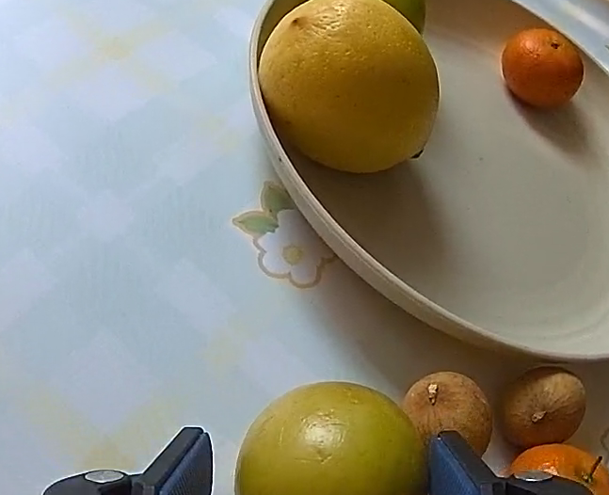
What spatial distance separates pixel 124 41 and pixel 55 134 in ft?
0.179

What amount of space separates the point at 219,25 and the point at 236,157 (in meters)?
0.071

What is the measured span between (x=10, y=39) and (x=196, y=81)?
2.82 inches

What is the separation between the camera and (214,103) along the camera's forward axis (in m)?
0.250

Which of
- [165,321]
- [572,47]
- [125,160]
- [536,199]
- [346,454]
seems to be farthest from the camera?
[572,47]

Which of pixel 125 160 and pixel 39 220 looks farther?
pixel 125 160

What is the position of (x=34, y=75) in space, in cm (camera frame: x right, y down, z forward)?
(-9.5, -6.1, 23.0)

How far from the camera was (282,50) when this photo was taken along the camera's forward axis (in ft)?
0.692

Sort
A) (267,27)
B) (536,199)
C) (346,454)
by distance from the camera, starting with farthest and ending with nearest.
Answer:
1. (536,199)
2. (267,27)
3. (346,454)

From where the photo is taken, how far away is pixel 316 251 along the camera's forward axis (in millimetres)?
228

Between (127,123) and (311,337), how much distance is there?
0.312 ft

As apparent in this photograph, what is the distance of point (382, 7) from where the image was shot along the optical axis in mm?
214

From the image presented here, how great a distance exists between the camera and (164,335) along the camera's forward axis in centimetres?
19.4

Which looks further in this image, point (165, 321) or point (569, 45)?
point (569, 45)

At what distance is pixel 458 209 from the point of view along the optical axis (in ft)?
0.843

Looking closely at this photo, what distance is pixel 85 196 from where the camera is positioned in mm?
211

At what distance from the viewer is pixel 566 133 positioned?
0.310m

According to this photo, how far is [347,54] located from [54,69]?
0.347ft

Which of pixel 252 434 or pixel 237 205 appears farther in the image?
pixel 237 205

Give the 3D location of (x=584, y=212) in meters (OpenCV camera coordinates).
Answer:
(0.119, -0.016, 0.284)

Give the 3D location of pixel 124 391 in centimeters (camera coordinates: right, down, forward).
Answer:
(-4.8, 3.8, 18.1)

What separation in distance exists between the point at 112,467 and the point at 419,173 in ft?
0.504

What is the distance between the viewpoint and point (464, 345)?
22.7cm
